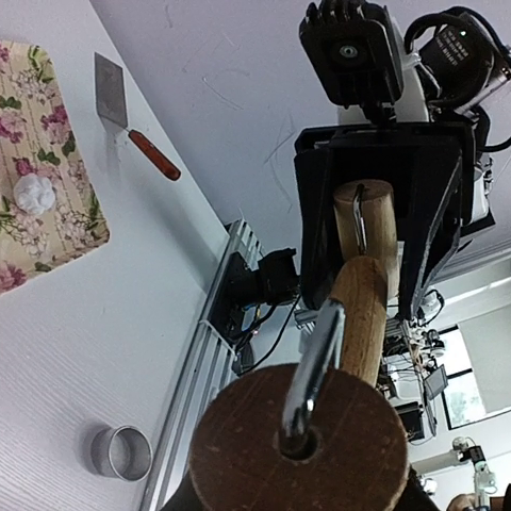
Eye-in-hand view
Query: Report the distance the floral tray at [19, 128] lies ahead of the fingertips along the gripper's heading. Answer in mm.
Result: 281 millimetres
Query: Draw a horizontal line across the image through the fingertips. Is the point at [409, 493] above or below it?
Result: Below
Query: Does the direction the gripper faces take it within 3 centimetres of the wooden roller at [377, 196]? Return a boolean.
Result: False
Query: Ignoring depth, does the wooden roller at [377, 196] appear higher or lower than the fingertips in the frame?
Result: Higher
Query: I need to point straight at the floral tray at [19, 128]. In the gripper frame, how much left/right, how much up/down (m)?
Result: Left: 0.325 metres; up: 0.077 metres
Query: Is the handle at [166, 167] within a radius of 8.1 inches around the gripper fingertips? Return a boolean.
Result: False
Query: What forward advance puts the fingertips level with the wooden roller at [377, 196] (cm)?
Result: 8.6 centimetres
